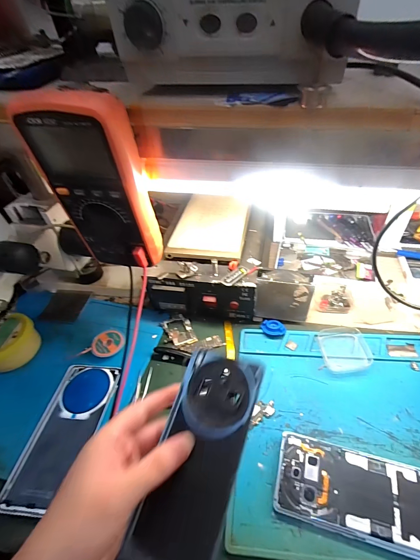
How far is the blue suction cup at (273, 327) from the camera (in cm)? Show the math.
Edge pixels: (260, 328), (286, 328)
Physical span ≈ 3.9 cm
Span in pixels = 286 − 260 = 26 px
Focal length ≈ 280 px
Depth = focal length × physical span ÷ span in pixels = 280 × 3.9 ÷ 26 = 42.0 cm
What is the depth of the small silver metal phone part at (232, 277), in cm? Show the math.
Edge pixels: (224, 285), (247, 269)
Physical span ≈ 3.9 cm
Span in pixels = √((247 − 224)² + (285 − 269)²) = 28 px
Depth = focal length × physical span ÷ span in pixels = 280 × 3.9 ÷ 28 = 39.0 cm
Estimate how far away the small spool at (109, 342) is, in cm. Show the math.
Edge pixels: (91, 343), (124, 343)
Physical span ≈ 4.9 cm
Span in pixels = 124 − 91 = 33 px
Depth = focal length × physical span ÷ span in pixels = 280 × 4.9 ÷ 33 = 41.6 cm
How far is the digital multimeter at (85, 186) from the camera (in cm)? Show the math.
Edge pixels: (53, 88), (152, 266)
Physical span ≈ 20.6 cm
Span in pixels = √((152 − 53)² + (266 − 88)²) = 204 px
Depth = focal length × physical span ÷ span in pixels = 280 × 20.6 ÷ 204 = 28.3 cm
